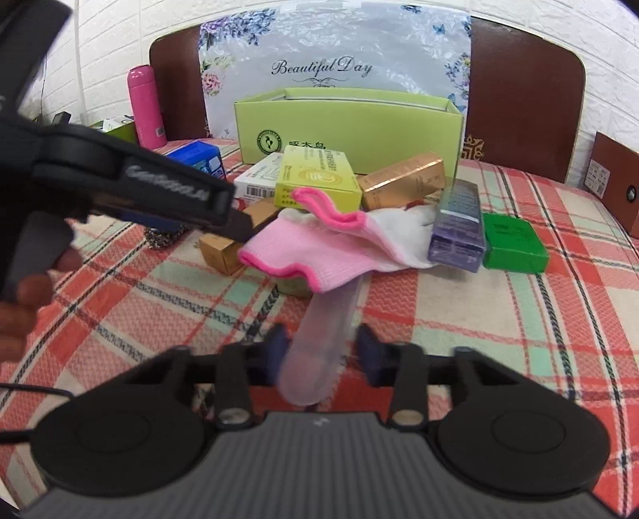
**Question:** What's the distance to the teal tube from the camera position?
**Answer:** not in this picture

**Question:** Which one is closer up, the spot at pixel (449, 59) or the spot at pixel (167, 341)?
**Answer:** the spot at pixel (167, 341)

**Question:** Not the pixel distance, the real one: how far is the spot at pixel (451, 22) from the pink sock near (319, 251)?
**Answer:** about 42.5 cm

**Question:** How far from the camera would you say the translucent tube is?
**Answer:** about 13.0 cm

